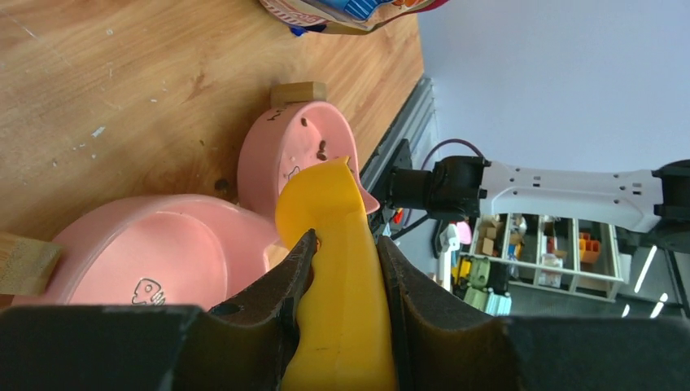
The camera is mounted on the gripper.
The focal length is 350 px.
Say which is more distant from the camera: point [177, 170] or point [435, 235].

Between point [177, 170] and point [435, 235], the more distant from the lens is point [435, 235].

How far into the scene is point [454, 242], counting from the camera?

The camera's distance to point [454, 242] comes out to 97.0 cm.

Find the depth of point [233, 57].

Relative to the camera, point [233, 57] sits at a depth of 26.8 cm.

